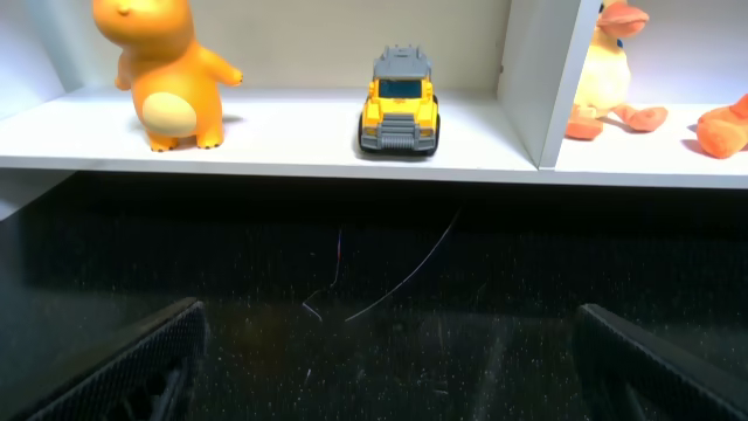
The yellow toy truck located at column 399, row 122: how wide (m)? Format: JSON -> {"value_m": 0.054}
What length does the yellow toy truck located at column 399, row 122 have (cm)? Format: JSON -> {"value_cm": 7.9}
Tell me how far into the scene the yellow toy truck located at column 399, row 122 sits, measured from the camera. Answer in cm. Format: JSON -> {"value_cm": 27.9}
